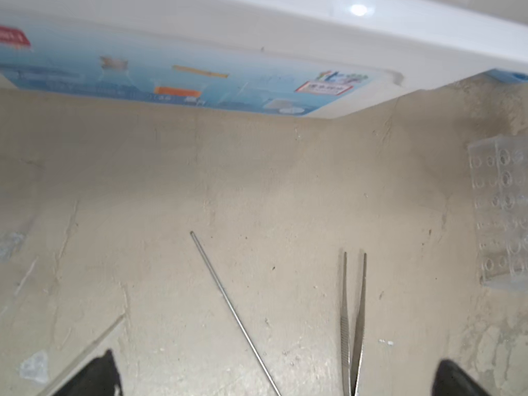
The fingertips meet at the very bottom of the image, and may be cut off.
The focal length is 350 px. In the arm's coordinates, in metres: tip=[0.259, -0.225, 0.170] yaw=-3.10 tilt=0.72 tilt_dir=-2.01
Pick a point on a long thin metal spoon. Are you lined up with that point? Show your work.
Long thin metal spoon: at (192, 231)
Where the gripper would land if it went straight down: (184, 298)
Gap right in the image ≈ 0.004 m
Gap up in the image ≈ 0.043 m
Image right, in the arm's axes = (cos(yaw), sin(yaw)) = (cos(-3.10), sin(-3.10)) = (-0.999, -0.042)
Image up, in the arm's axes = (-sin(yaw), cos(yaw)) = (0.042, -0.999)
Move = gap right * image right + gap up * image up = 0.004 * (-0.999, -0.042) + 0.043 * (0.042, -0.999) = (-0.002, -0.043) m
Target = tip + move = (0.259, -0.225) + (-0.002, -0.043) = (0.257, -0.268) m
Distance to move = sqrt((-0.002)^2 + (-0.043)^2) = 0.043 m
Lined up (within 0.02 m)? 0.043 >= 0.02, so no
